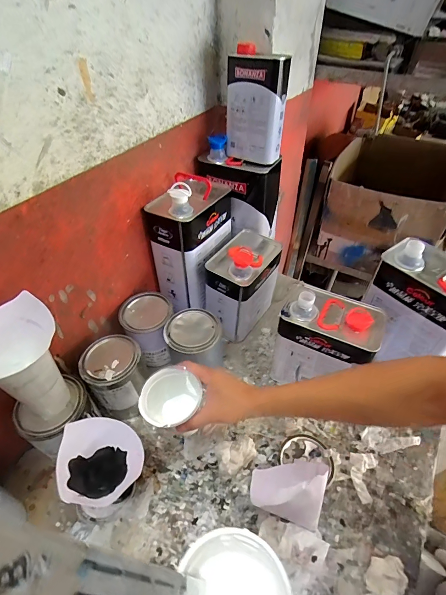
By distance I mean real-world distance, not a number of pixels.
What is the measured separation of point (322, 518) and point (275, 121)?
69.6cm

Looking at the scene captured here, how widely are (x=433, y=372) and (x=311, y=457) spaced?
0.940 feet

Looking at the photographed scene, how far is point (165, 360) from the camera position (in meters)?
0.690

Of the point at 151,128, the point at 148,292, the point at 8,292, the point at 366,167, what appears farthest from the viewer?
the point at 366,167

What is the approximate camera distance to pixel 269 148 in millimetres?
656

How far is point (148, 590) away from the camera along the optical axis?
0.201 meters

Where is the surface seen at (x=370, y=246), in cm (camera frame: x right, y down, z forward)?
(45.7, -15.9, 100.4)

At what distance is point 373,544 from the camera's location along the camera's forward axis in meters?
0.479

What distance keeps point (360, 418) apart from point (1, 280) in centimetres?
50.4

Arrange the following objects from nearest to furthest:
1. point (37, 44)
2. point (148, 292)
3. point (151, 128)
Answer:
point (37, 44)
point (151, 128)
point (148, 292)

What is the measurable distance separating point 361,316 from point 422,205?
20.80 inches

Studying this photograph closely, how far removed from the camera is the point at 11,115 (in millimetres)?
380

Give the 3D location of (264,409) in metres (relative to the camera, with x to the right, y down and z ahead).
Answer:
(0.057, 0.153, 0.443)

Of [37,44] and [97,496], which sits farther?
[97,496]

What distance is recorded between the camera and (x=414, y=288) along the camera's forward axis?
530mm

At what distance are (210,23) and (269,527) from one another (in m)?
0.845

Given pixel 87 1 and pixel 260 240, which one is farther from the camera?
pixel 260 240

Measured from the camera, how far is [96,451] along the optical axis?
0.505 meters

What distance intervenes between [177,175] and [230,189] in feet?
0.368

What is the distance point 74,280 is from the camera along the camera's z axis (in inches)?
21.49

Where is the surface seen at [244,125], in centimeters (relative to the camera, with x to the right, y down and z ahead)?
(4.2, -33.4, 63.2)

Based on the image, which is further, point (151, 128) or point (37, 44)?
point (151, 128)

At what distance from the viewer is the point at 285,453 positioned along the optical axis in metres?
0.564
